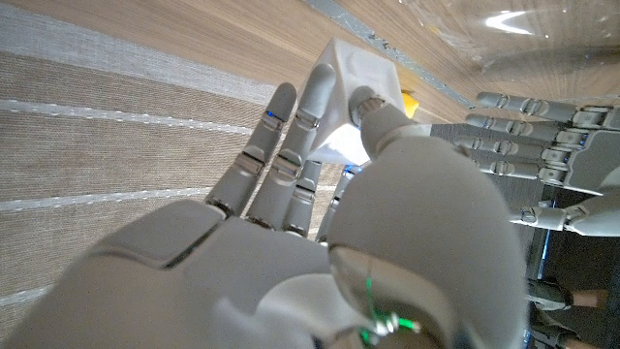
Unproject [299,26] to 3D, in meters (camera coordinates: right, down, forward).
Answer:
(-0.006, -0.144, 0.218)

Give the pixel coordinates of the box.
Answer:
[371,66]

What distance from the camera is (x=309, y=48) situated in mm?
263

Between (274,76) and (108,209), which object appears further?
(274,76)

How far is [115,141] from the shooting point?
0.30m

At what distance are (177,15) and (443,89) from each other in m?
0.39

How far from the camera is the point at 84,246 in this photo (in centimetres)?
29.1

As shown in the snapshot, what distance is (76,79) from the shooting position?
26.7cm

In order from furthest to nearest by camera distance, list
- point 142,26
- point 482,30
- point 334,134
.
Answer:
1. point 142,26
2. point 482,30
3. point 334,134

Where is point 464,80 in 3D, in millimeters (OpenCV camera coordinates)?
(233, -134, 316)

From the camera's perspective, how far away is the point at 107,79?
285 millimetres

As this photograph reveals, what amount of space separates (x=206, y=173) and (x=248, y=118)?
0.408 ft

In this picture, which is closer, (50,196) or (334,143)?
(334,143)

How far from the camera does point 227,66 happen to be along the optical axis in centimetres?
35.5

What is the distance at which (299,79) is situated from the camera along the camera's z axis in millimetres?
388

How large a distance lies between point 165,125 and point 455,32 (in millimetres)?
385

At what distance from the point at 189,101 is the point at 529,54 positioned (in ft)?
1.46

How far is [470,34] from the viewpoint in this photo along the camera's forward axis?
0.666 feet
